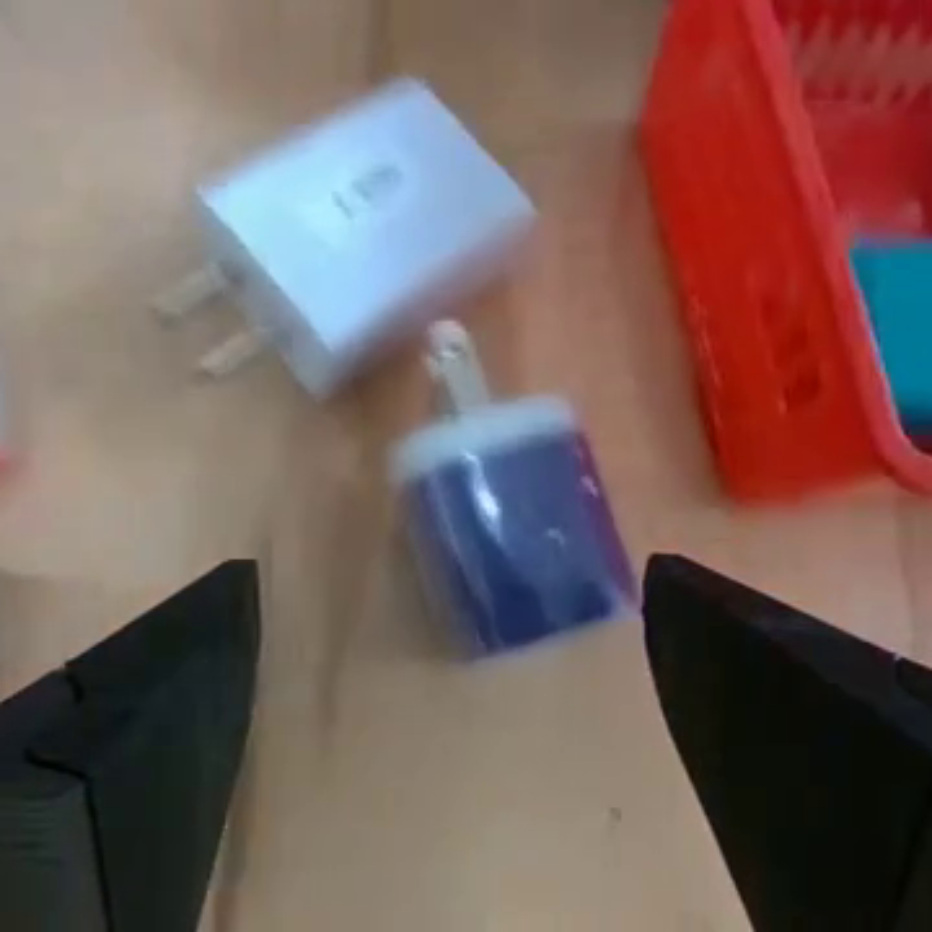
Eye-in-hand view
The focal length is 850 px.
> If a box is put right beside the white charger on its left-hand side in the picture, is it horizontally closer to the blue-and-white cylinder near [511, 529] than the white charger is?
no
> If the image is read out row by row starting from the top, is the white charger reached before the blue-and-white cylinder near [511, 529]?
yes
> If the blue-and-white cylinder near [511, 529] were nudged slightly to the right from the camera's view, would the blue-and-white cylinder near [511, 529] and the white charger end up closer together or further apart?
further apart
